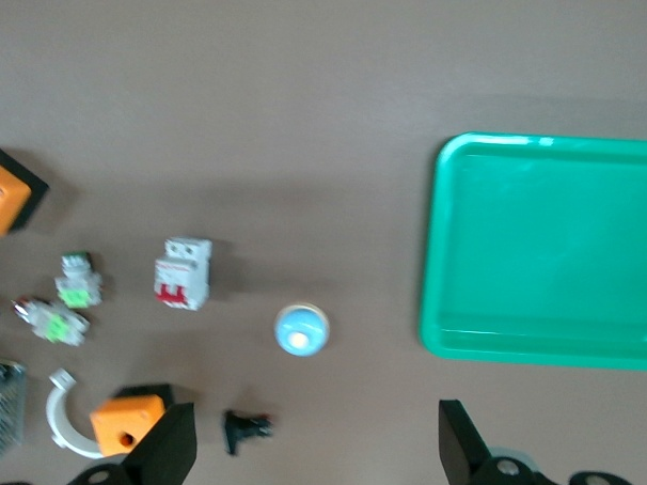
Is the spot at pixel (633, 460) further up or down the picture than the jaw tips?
In the picture, the spot at pixel (633, 460) appears further down.
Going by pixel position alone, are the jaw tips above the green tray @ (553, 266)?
No.
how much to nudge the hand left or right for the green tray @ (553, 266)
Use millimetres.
That's 266 mm right.
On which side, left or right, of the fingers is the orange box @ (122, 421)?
Hmm, left.
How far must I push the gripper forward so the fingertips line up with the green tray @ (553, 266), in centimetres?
33.1 cm ahead.
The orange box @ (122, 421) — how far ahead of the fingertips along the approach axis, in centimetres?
31.5 cm or so.
